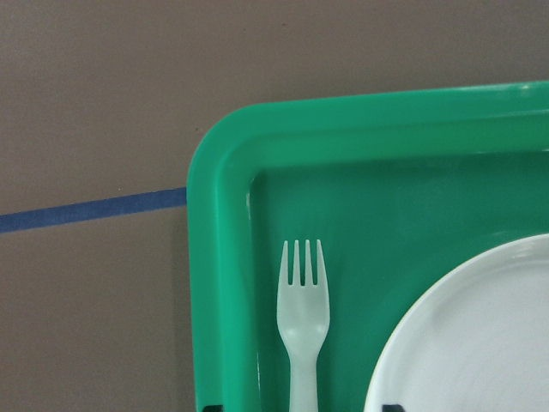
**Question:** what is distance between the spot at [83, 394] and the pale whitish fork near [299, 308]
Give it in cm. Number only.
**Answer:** 13.0

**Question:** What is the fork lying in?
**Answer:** A green tray

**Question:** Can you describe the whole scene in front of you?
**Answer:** A green tray with rounded corners sits on a brownish-grey surface that has a blue stripe running across it. Inside the tray are a pale fork, with its tines pointing away from you, and a round white plate to its right. The plate and tray are both only partly in view.

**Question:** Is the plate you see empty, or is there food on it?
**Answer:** The part of the plate in view is empty.

